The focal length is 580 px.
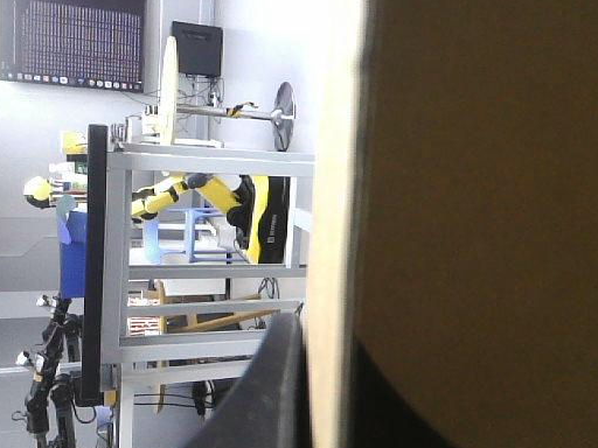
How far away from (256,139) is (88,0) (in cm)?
258.6

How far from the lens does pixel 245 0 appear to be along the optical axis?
4.475m

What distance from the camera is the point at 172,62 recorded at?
122.19 inches

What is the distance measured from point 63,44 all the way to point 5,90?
0.666 meters

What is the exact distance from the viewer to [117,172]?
5.138 feet

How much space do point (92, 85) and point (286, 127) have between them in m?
2.941

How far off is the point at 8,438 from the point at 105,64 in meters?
3.417

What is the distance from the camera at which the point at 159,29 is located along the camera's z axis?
559.1 cm

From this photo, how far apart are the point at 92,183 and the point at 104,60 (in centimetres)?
443.6

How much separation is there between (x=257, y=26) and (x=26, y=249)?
322.8cm

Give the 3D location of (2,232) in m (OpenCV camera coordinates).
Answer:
(-2.788, 0.079, 5.528)

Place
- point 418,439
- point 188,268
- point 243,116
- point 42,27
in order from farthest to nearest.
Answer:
point 42,27 → point 243,116 → point 188,268 → point 418,439

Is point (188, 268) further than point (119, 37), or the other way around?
point (119, 37)

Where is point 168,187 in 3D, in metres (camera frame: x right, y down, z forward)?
(-0.707, -0.201, 3.142)

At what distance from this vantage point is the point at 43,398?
67.29 inches

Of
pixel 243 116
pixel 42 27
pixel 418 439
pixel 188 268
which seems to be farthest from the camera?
pixel 42 27

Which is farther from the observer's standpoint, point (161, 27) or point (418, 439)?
point (161, 27)

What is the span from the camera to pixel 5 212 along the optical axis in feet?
18.057

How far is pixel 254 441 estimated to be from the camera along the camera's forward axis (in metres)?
0.074

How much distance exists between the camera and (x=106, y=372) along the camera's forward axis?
1662 mm

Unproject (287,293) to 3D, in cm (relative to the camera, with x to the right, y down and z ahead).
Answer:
(-6.1, 38.7, 322.7)

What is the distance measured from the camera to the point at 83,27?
5.377m

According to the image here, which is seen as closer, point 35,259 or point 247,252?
point 247,252
